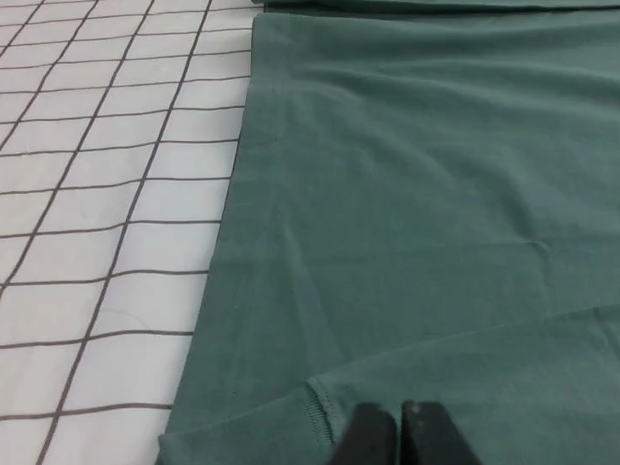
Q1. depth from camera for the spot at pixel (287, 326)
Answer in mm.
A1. 321

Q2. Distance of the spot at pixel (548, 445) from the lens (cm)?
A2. 25.8

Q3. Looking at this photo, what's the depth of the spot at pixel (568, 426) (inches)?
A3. 10.3

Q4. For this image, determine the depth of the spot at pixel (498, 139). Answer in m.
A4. 0.418

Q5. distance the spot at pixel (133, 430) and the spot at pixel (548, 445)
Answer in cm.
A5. 15.0

